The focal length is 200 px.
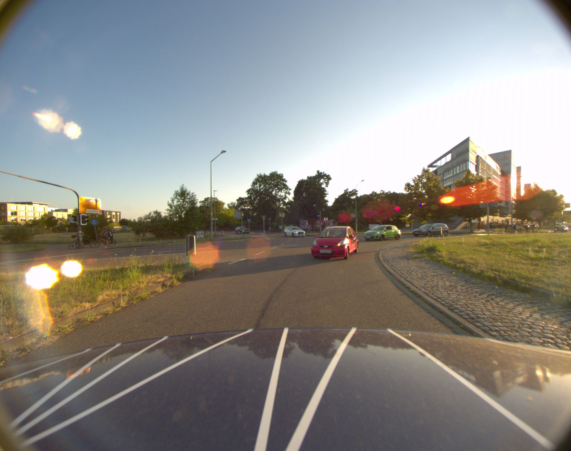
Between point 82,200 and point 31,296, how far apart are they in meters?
18.9

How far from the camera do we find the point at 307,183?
54524 mm

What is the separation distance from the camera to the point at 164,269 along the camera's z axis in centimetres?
682

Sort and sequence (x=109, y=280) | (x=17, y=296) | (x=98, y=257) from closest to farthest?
(x=17, y=296) → (x=109, y=280) → (x=98, y=257)

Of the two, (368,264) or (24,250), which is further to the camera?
(24,250)

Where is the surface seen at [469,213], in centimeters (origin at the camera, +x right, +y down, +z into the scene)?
(3718, -285, 4078)

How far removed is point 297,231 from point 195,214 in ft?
48.8

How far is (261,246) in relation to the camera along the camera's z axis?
1736cm

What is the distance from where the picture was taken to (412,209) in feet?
134

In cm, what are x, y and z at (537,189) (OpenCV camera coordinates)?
(6253, -953, 5006)

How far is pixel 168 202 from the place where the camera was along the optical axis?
2857 centimetres

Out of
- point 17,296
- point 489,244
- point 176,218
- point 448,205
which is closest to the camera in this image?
point 17,296

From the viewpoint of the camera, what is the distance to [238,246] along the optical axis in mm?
17937

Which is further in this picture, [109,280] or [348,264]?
[348,264]

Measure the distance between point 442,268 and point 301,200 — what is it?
47.4 m

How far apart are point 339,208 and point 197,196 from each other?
4748 cm

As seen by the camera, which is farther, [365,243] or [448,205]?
[448,205]

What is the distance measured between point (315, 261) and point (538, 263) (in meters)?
7.20

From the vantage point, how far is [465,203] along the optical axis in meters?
38.3

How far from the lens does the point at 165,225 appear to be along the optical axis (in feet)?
89.2

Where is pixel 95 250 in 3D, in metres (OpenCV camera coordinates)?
(-16.64, 2.03, 17.49)

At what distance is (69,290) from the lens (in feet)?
15.8

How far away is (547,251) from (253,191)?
6772cm
